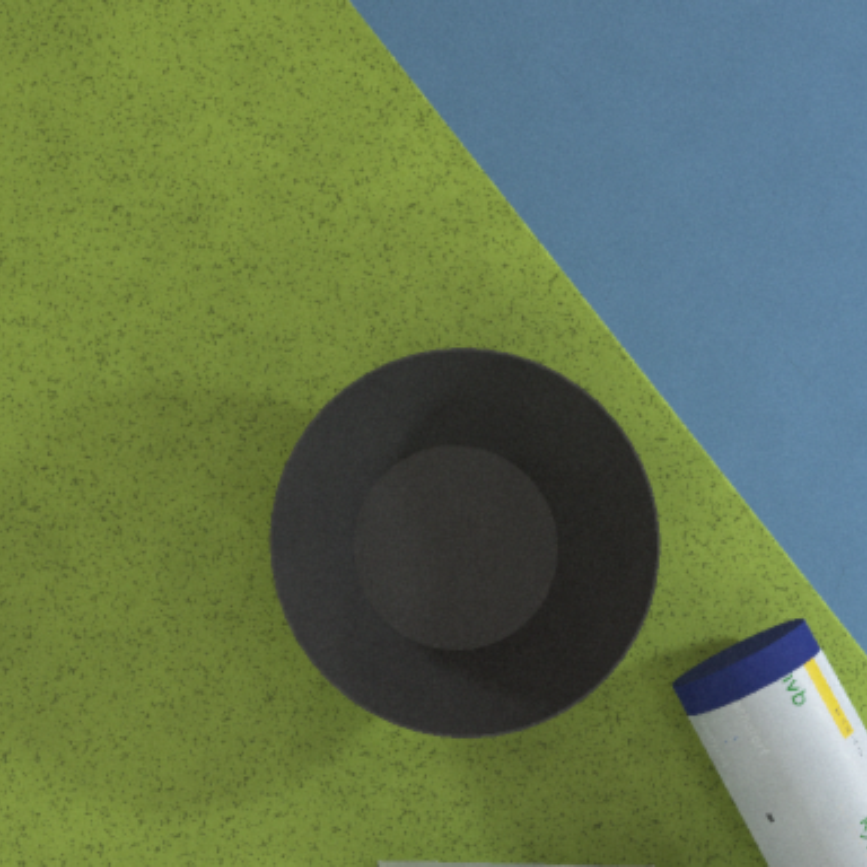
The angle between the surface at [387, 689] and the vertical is 34°.
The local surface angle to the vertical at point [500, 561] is 90°.
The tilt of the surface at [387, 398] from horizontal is 56°.
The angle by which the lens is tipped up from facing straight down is 8°.
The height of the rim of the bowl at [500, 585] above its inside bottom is 5.3 cm.
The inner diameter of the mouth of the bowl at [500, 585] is 17.1 cm.
